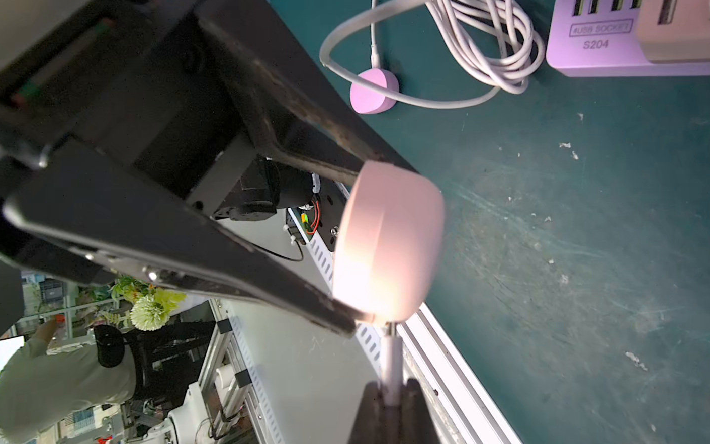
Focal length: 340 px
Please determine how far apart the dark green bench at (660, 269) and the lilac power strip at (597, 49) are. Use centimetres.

14

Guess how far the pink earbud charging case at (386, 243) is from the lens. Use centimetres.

8

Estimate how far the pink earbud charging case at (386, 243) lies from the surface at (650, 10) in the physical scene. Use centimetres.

18

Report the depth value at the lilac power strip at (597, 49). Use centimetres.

20

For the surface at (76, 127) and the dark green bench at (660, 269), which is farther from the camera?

dark green bench at (660, 269)

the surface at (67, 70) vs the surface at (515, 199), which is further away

surface at (515, 199)

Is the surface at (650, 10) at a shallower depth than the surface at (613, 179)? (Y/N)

Y

